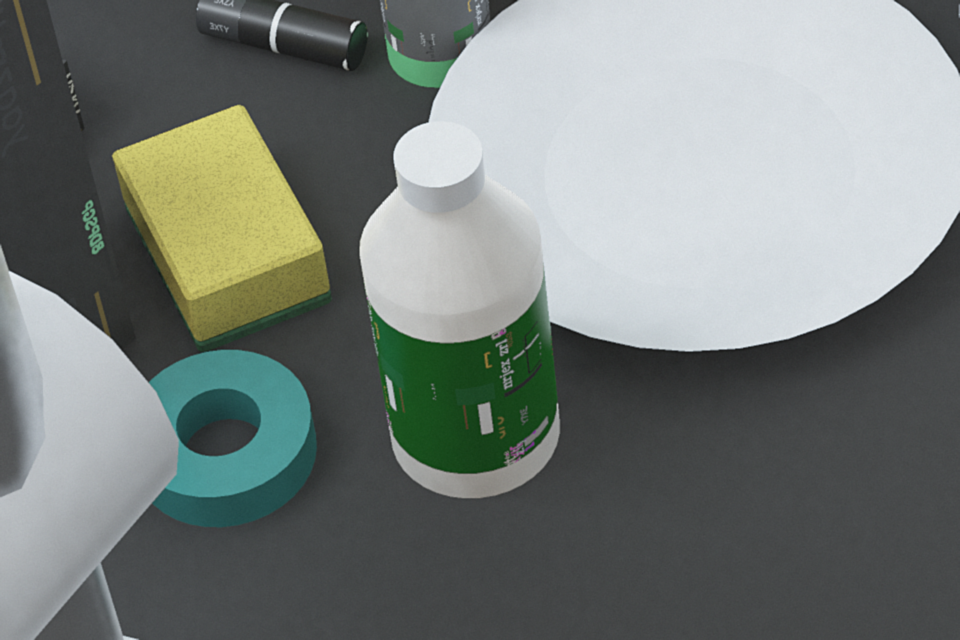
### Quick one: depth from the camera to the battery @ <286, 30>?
about 50.5 inches

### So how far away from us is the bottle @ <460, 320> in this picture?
about 41.9 inches

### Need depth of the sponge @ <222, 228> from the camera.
about 47.0 inches

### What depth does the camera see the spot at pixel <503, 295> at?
about 41.9 inches

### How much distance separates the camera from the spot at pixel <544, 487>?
about 45.1 inches

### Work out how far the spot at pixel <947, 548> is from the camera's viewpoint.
about 43.8 inches

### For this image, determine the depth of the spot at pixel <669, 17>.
about 50.4 inches

